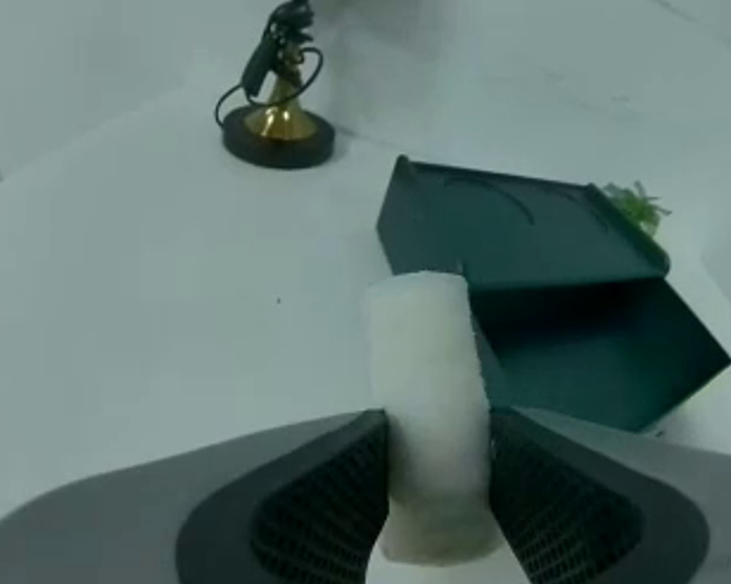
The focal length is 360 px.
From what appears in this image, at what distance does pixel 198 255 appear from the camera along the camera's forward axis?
28.0 centimetres

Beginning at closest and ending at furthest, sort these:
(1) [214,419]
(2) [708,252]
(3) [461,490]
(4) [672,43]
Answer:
(3) [461,490] < (1) [214,419] < (4) [672,43] < (2) [708,252]

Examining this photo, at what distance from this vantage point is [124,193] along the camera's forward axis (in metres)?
0.31

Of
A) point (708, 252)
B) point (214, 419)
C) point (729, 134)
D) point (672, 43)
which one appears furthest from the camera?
point (708, 252)

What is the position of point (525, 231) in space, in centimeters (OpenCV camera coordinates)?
(13.2, -4.8, 27.2)

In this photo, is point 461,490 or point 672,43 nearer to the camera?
point 461,490

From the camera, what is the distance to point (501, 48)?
1.126 feet

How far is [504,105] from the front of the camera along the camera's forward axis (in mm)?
392

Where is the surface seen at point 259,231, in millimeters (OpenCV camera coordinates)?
(-92, -50, 311)

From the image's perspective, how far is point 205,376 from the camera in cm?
22.1

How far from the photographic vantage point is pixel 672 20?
9.77 inches

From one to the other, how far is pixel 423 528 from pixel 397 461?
0.078 feet

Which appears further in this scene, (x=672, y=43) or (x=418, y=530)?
(x=672, y=43)

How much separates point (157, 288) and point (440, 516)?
237 mm

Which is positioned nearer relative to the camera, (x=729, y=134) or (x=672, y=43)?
(x=672, y=43)

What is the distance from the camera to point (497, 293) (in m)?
0.23

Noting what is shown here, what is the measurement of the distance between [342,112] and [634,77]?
39.7cm

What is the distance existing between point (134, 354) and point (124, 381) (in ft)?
0.06

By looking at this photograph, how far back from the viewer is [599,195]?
0.34 m

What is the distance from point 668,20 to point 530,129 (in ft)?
0.76

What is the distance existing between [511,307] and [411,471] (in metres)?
0.18

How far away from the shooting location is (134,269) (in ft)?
0.85

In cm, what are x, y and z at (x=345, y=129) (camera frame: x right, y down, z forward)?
(-3.4, -22.5, 47.2)
